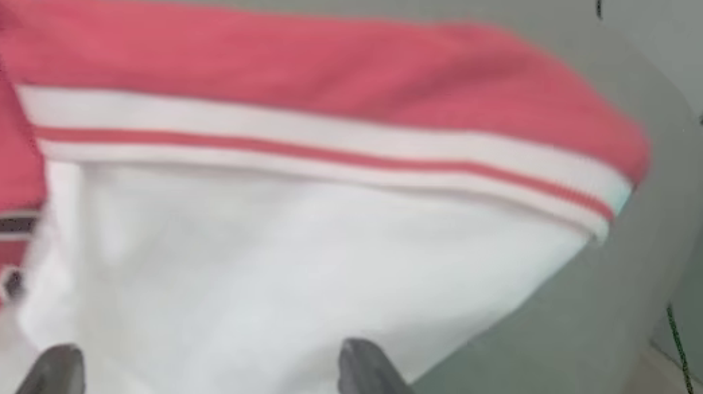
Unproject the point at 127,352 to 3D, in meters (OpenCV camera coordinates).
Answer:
(-0.058, 0.040, 0.163)

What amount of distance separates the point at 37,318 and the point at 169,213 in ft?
0.15

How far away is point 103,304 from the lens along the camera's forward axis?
0.530ft

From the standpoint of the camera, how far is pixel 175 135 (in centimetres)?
16.1

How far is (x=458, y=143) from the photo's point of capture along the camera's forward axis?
16.5cm

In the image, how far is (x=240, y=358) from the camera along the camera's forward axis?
0.16 metres

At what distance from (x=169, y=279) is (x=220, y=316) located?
17 mm

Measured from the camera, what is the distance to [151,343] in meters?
0.16

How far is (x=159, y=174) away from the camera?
163mm

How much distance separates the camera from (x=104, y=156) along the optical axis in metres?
0.16

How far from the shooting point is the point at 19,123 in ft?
0.57

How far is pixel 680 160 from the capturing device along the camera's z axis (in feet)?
1.40

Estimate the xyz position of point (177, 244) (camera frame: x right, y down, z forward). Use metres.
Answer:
(-0.044, 0.011, 0.164)

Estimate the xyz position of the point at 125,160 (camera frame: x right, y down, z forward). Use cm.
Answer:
(-5.6, -1.0, 16.2)
